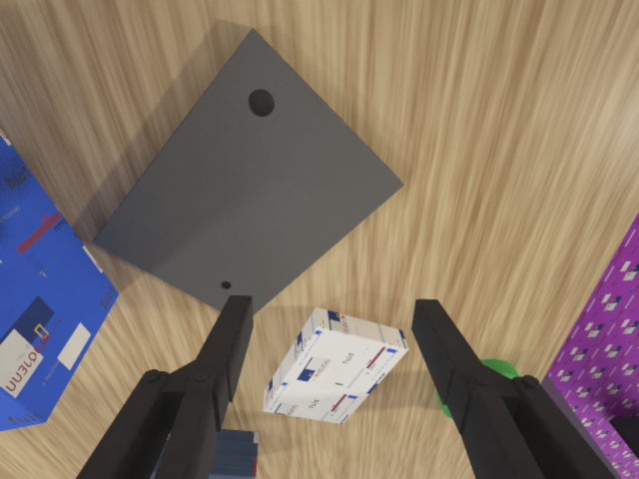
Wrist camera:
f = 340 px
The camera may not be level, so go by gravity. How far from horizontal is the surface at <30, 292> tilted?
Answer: about 90 degrees
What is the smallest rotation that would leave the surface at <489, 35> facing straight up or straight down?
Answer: about 0 degrees
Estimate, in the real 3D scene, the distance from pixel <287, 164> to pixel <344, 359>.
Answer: about 0.183 m
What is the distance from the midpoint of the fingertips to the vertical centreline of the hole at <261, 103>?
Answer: about 0.077 m
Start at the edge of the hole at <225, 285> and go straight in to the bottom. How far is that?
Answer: about 0.004 m
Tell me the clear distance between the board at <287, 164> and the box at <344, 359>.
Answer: about 0.039 m
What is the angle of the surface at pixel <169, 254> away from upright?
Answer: about 90 degrees
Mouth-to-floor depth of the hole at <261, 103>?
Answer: about 0.008 m
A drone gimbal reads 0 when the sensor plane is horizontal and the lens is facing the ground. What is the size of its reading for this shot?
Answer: about 34 degrees
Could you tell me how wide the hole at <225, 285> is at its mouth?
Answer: about 0.008 m
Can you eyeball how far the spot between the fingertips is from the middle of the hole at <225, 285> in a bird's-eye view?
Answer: about 0.092 m
